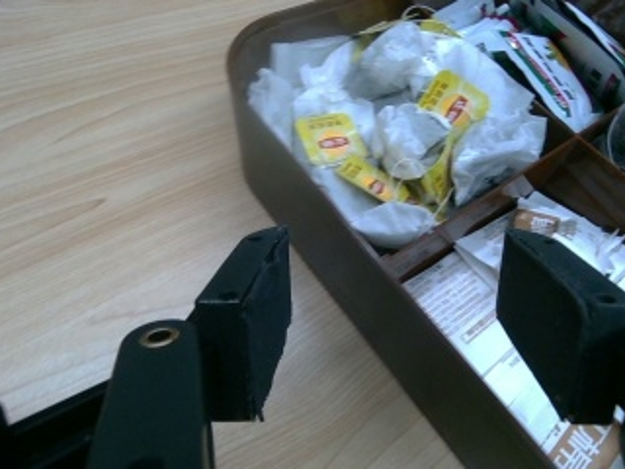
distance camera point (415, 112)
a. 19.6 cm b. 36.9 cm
a. 19.6 cm
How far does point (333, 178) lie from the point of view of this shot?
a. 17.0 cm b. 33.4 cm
a. 17.0 cm
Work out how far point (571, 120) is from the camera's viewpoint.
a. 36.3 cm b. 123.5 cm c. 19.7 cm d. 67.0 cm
c. 19.7 cm
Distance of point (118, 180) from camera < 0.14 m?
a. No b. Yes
a. No
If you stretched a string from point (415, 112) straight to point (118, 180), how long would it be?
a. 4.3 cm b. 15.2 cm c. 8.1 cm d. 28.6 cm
b. 15.2 cm
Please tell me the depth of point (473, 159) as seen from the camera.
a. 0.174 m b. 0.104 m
a. 0.174 m
